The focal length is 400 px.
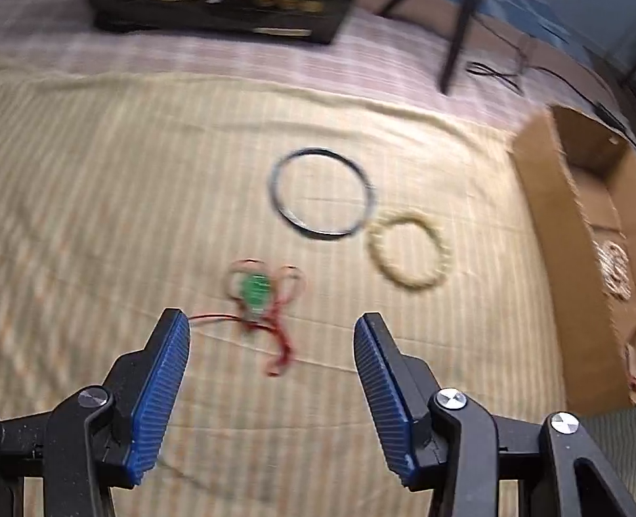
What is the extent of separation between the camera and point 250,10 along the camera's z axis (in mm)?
294

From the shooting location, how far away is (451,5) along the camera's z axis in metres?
0.474

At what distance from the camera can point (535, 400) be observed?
0.251 metres

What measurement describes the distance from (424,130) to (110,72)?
26.1 centimetres

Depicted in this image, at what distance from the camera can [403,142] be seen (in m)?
0.309

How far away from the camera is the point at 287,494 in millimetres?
189

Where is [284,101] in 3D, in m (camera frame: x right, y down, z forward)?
(-0.024, -0.119, 0.292)

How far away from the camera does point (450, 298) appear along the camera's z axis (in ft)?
0.863

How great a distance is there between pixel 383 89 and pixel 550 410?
0.298 m

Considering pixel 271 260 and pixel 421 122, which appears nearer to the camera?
pixel 271 260

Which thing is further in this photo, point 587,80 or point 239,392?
point 587,80

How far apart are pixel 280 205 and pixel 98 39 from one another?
0.731ft

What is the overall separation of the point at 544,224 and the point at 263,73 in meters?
0.264

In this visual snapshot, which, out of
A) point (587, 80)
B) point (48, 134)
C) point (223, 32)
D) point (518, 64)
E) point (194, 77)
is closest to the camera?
point (48, 134)

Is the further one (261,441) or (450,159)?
(450,159)

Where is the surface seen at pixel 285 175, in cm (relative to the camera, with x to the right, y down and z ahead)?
(-2.2, -5.6, 26.6)

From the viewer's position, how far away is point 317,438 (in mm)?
206

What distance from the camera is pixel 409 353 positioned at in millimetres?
239

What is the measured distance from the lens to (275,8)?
0.296 meters

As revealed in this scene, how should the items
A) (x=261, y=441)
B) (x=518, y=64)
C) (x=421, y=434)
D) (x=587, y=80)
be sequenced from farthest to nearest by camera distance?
(x=587, y=80), (x=518, y=64), (x=261, y=441), (x=421, y=434)

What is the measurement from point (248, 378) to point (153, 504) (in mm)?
87

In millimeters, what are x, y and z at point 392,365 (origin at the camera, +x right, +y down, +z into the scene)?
(18, 26, 95)

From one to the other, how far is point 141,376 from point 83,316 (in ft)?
0.467
